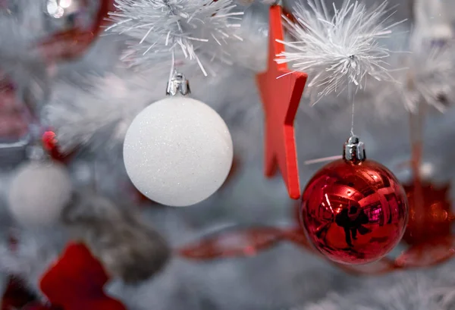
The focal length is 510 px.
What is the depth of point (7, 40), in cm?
36.7
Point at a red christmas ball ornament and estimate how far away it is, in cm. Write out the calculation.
Position in the image: (353, 208)
Endpoints: (352, 136), (356, 264)
Size in pixels = √((356 - 352)² + (264 - 136)²) = 128 px
Physical size ≈ 6.6 cm
Distance from the camera = focal length · physical size / size in pixels = 510 · 6.6 / 128 = 26.3 cm
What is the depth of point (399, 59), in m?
0.35
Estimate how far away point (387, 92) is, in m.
0.35
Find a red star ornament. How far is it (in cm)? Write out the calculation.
Position in the image: (280, 108)
Endpoints: (274, 7), (290, 196)
Size in pixels = √((290 - 274)² + (196 - 7)²) = 190 px
Physical size ≈ 10.6 cm
Distance from the camera = focal length · physical size / size in pixels = 510 · 10.6 / 190 = 28.5 cm
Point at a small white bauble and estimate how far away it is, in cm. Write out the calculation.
Position in the image: (178, 151)
Endpoints: (142, 193), (212, 109)
Size in pixels = √((212 - 142)² + (193 - 109)²) = 109 px
Physical size ≈ 5.8 cm
Distance from the camera = focal length · physical size / size in pixels = 510 · 5.8 / 109 = 27.1 cm
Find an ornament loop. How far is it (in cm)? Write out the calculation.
Position in the image: (354, 150)
Endpoints: (351, 136), (356, 162)
Size in pixels = √((356 - 351)² + (162 - 136)²) = 26 px
Physical size ≈ 1.5 cm
Distance from the camera = focal length · physical size / size in pixels = 510 · 1.5 / 26 = 29.4 cm
